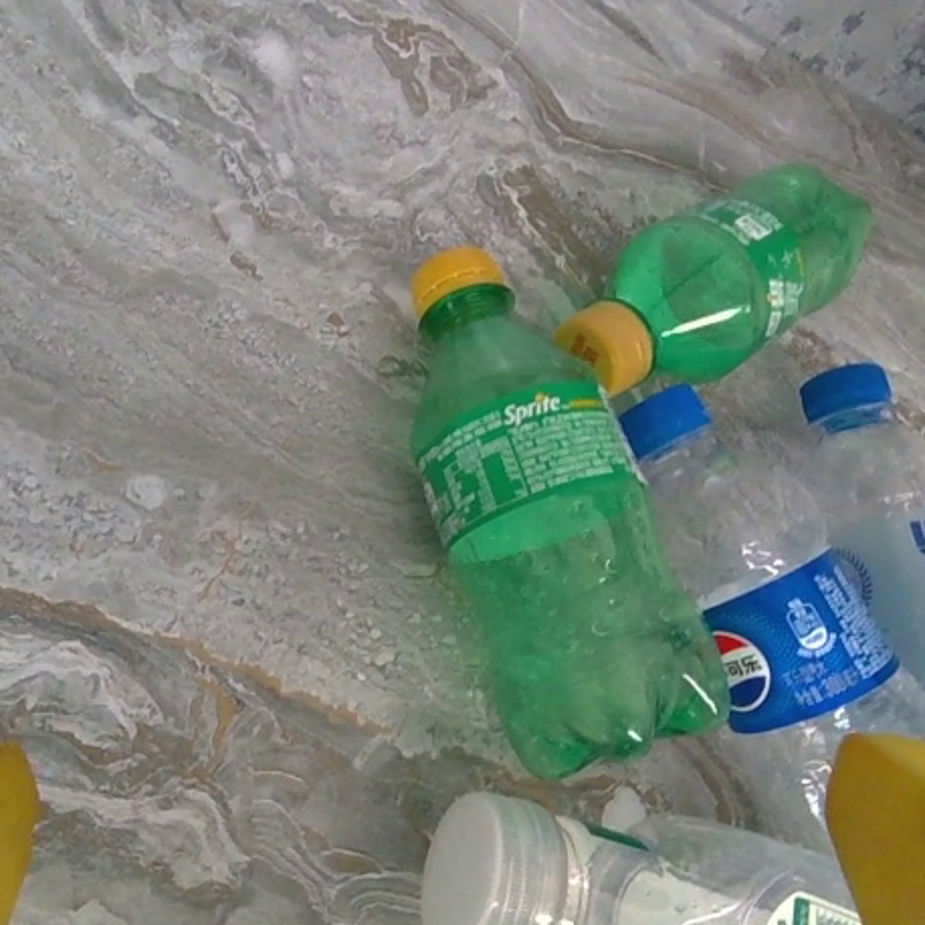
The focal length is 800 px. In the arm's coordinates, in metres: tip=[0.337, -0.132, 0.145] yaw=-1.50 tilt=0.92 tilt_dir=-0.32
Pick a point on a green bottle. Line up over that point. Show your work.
Green bottle: at (538, 536)
Where the gripper would land: (198, 793)
Gap right in the picture ≈ 0.071 m
Gap up in the picture ≈ 0.063 m
Picture right, in the arm's axes = (cos(yaw), sin(yaw)) = (cos(-1.50), sin(-1.50)) = (0.071, -0.997)
Picture up, in the arm's axes = (-sin(yaw), cos(yaw)) = (0.997, 0.071)
Move = gap right * picture right + gap up * picture up = 0.071 * (0.071, -0.997) + 0.063 * (0.997, 0.071) = (0.068, -0.066) m
New position = tip + move = (0.337, -0.132) + (0.068, -0.066) = (0.405, -0.198) m
Length of the move = sqrt(0.068^2 + (-0.066)^2) = 0.095 m
Already lined up (within 0.02 m)? 0.095 >= 0.02, so no
